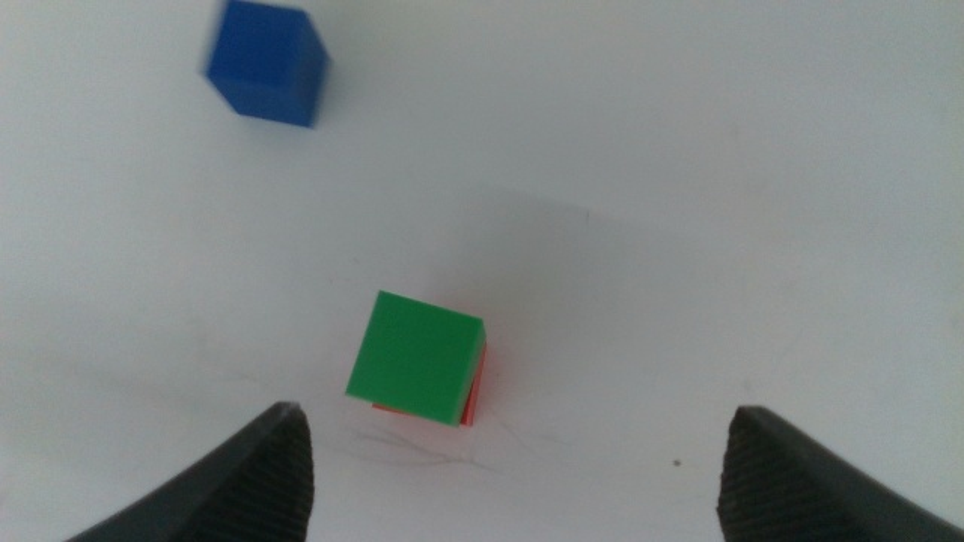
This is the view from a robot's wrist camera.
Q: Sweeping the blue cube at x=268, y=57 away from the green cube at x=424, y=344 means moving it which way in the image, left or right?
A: left
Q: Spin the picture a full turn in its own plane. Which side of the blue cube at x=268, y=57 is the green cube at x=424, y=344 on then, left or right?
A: right
